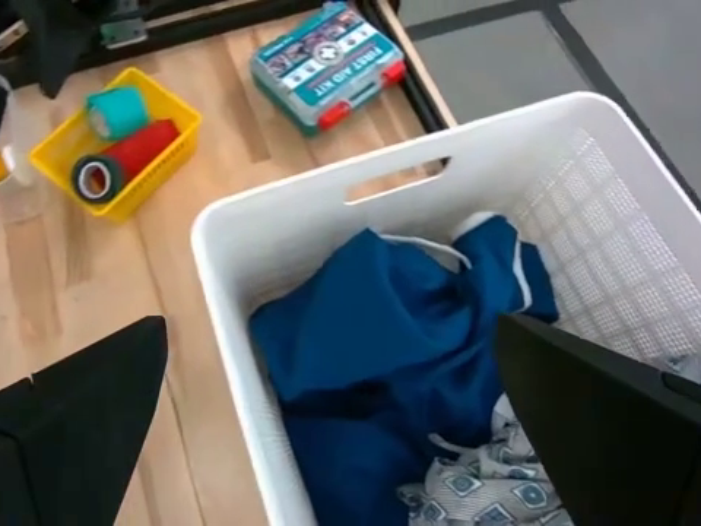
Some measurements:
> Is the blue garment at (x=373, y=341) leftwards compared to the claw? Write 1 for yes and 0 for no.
0
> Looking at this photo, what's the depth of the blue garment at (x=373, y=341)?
310 millimeters
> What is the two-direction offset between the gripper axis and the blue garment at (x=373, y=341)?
right by 39 millimeters, then down by 101 millimeters
